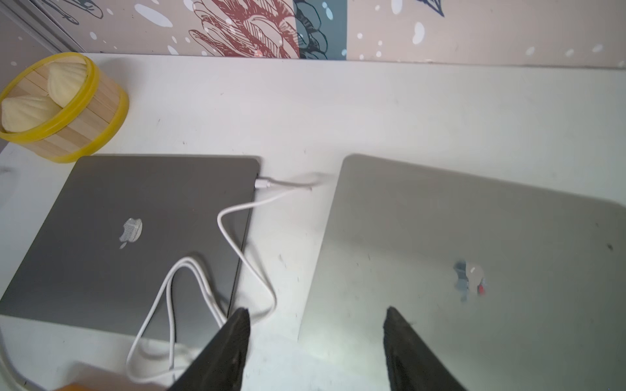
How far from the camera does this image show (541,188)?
0.242 m

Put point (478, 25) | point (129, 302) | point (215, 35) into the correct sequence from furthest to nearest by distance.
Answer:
point (215, 35) → point (478, 25) → point (129, 302)

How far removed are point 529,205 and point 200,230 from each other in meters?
0.377

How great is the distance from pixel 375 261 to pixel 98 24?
0.644 m

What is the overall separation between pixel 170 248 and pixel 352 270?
22.1cm

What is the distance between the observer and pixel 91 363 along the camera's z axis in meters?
0.243

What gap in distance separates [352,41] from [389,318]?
1.357 ft

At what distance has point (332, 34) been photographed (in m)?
0.375

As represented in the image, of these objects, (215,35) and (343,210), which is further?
(215,35)

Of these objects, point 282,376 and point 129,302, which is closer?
point 282,376

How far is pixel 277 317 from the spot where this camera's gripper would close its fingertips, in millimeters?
163

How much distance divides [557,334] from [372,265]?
165mm

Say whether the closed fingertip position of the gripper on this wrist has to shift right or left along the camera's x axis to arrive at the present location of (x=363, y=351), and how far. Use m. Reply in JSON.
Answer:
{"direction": "right", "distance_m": 0.047}

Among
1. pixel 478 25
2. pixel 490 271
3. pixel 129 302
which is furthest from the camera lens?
pixel 478 25

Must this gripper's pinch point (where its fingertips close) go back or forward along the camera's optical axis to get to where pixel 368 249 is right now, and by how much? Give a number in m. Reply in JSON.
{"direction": "forward", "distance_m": 0.146}

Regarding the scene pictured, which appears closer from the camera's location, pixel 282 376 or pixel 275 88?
pixel 282 376

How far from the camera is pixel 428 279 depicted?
0.729 feet

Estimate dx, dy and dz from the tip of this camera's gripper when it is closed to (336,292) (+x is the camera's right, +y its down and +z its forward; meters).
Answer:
(0.024, 0.046, 0.134)

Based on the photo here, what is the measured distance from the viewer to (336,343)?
213mm

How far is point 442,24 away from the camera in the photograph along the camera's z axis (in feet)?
1.093

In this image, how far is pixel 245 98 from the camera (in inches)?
14.19

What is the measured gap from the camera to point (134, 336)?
24.7cm

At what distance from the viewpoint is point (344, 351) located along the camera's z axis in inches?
8.60

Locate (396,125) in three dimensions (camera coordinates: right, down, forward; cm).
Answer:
(11.8, -8.9, 30.7)

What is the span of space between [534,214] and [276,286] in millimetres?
287

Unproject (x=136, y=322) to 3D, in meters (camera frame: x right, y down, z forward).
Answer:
(-0.196, 0.133, 0.243)

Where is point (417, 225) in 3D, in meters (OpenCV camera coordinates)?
(0.116, 0.032, 0.243)
